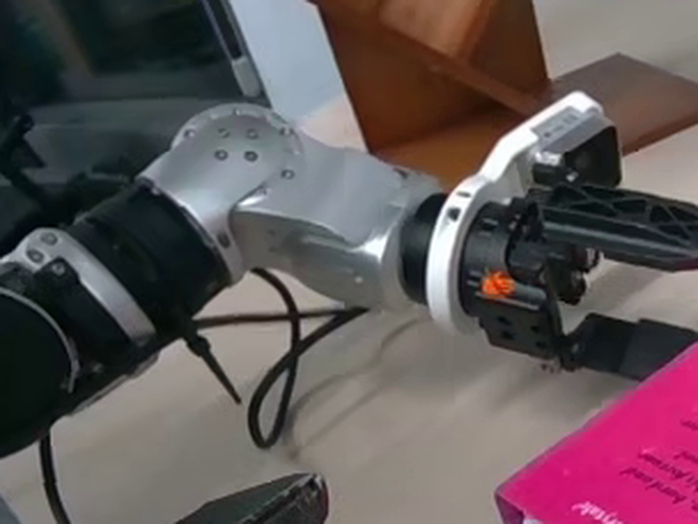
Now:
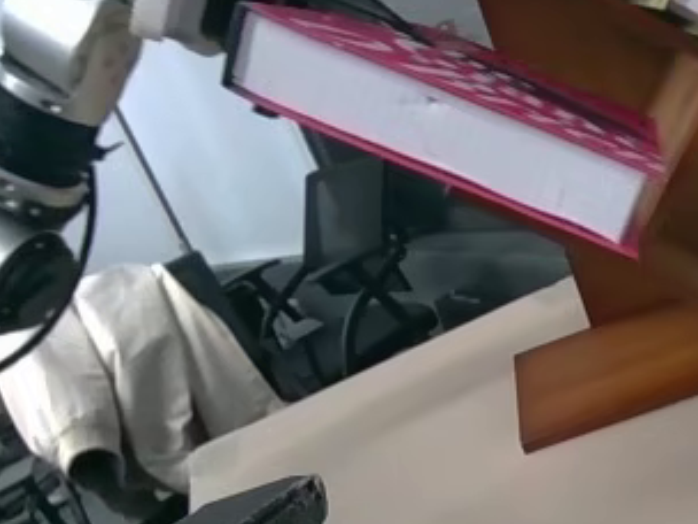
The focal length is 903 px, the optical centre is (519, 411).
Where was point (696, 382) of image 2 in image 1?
hidden
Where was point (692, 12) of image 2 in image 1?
out of view
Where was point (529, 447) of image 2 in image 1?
hidden
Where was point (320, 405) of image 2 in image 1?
hidden
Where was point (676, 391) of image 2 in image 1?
hidden
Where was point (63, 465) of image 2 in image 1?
out of view
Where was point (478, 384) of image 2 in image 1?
hidden
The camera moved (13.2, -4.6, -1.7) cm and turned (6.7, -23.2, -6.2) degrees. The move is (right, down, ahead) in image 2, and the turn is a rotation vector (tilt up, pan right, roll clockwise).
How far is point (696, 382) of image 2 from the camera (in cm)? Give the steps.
Same point in image 1: hidden, so can't triangulate
Depth ~ 56.8 cm
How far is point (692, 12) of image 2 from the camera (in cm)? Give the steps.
Same point in image 1: out of view, so can't triangulate
Depth ~ 43.1 cm
